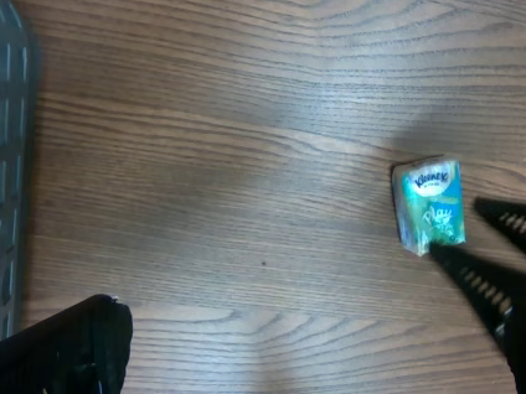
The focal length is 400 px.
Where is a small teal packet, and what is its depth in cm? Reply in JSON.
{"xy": [427, 179], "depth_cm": 32.3}
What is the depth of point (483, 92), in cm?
34.9
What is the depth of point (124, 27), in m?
0.295
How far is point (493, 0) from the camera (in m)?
0.335
